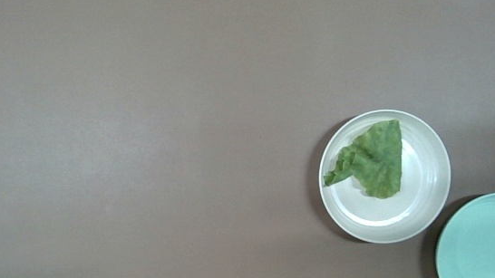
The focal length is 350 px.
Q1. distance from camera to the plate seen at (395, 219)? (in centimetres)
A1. about 53.4cm

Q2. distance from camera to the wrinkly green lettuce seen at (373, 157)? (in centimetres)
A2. about 51.9cm

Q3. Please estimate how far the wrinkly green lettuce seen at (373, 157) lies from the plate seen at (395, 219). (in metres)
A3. about 0.104m

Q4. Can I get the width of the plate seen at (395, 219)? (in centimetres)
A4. about 19.7cm

